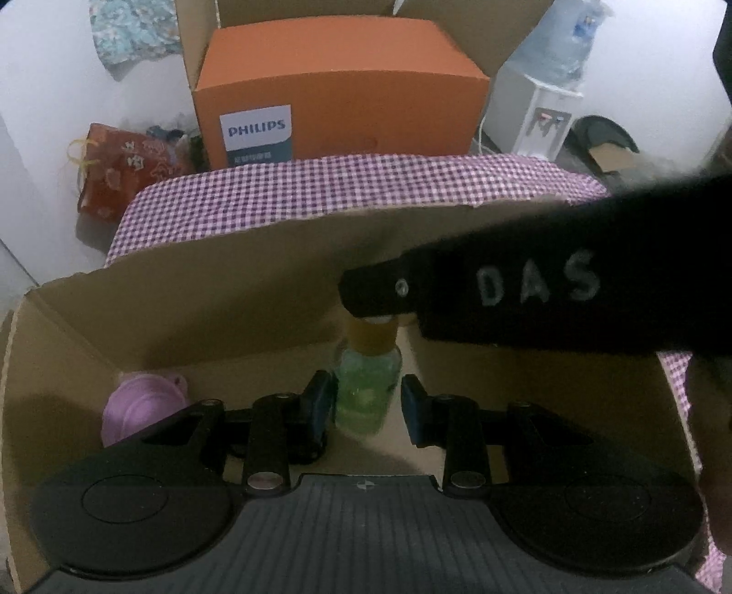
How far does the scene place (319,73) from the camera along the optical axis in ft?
1.180

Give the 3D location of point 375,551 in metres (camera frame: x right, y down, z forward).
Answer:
(0.001, 0.041, 0.045)

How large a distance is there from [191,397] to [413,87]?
445 millimetres

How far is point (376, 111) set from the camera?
0.423 metres

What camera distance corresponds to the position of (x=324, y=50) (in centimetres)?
38.0

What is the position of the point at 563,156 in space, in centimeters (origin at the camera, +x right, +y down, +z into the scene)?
(84.8, -62.3, 121.0)

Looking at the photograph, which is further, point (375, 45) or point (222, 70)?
point (375, 45)

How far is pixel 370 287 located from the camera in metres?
0.106

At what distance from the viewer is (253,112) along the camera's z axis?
1.251 ft

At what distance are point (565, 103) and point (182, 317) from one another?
4.301 ft

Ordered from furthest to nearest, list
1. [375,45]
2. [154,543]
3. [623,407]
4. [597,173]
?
[597,173]
[375,45]
[623,407]
[154,543]

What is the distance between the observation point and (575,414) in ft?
0.546

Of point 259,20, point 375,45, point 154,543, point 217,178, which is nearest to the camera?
point 154,543

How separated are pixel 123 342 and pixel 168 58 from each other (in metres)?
1.105

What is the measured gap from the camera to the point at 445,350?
0.228 metres

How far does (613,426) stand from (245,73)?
49.9 cm

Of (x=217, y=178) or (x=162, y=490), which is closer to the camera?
(x=162, y=490)

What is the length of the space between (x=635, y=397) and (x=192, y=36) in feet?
1.858

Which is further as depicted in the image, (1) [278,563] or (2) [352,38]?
(2) [352,38]

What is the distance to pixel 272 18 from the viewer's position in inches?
21.15

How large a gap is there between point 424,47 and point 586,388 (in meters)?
0.507

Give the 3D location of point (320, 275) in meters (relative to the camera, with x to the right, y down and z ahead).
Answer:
(-0.023, -0.013, 0.170)

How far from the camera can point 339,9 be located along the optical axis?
21.85 inches
